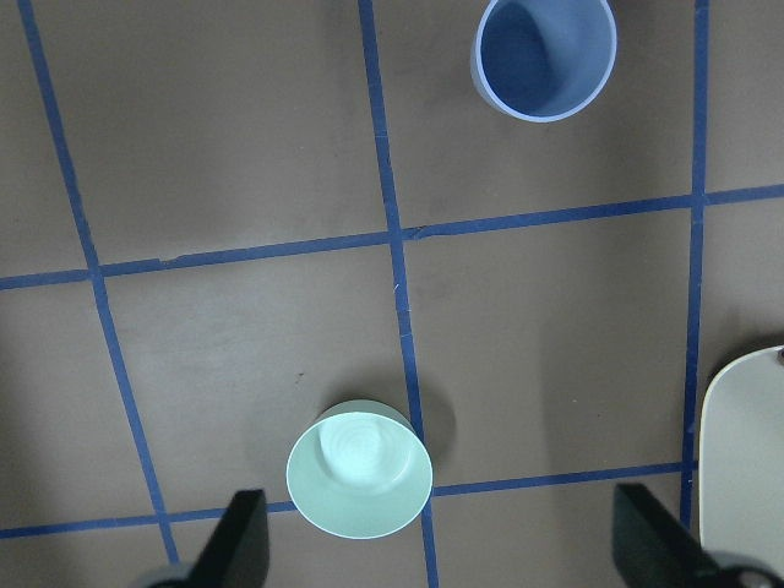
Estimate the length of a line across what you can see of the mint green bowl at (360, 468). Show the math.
Physical size ≈ 11.6 cm
Opposite edges: (312, 425), (410, 522)
Apparent size = √((410 − 312)² + (522 − 425)²) = 138 px
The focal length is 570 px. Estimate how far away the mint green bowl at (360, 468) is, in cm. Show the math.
Depth = focal length × physical size ÷ apparent size = 570 × 11.6 ÷ 138 = 47.9 cm
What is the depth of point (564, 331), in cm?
46.9
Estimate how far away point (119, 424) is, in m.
0.497
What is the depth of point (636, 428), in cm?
49.5
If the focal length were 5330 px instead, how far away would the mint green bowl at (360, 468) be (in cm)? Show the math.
Depth = focal length × physical size ÷ apparent size = 5330 × 11.6 ÷ 138 = 448.0 cm
